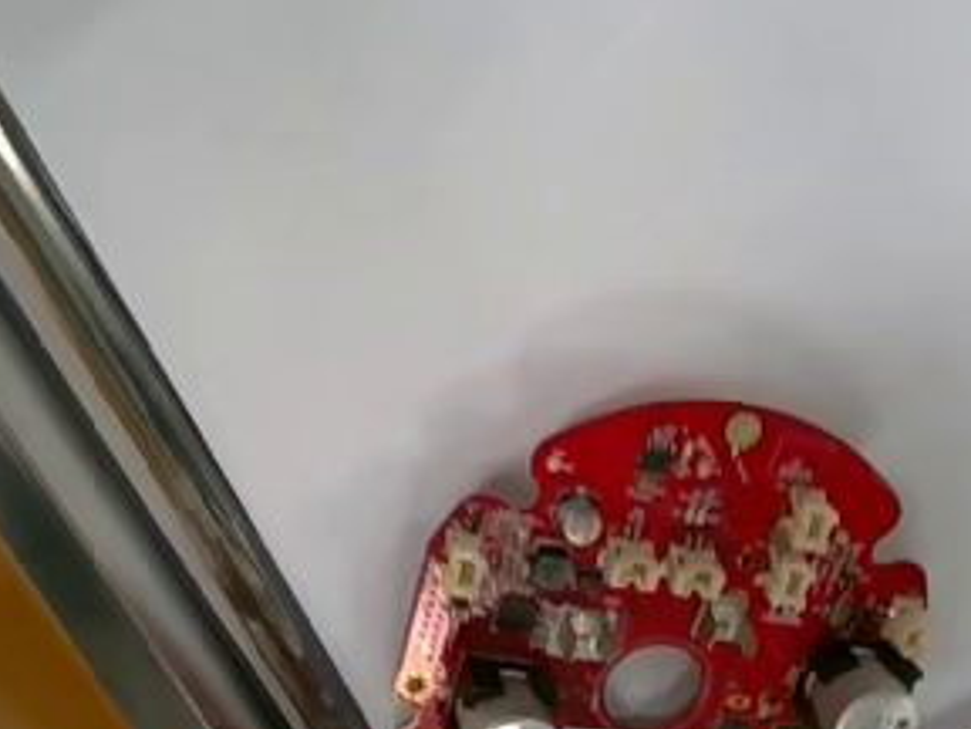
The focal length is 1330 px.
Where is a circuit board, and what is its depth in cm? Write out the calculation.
Position in the image: (743, 545)
Edges: (400, 712), (872, 551)
Size in the image = sqrt((872 - 400)**2 + (712 - 551)**2) = 499 px
Actual size ~ 8.6 cm
Distance from the camera = focal length * actual size / size in the image = 1330 * 8.6 / 499 = 22.9 cm
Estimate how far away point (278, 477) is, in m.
0.219
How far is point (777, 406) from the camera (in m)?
0.230
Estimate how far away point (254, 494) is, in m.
0.219
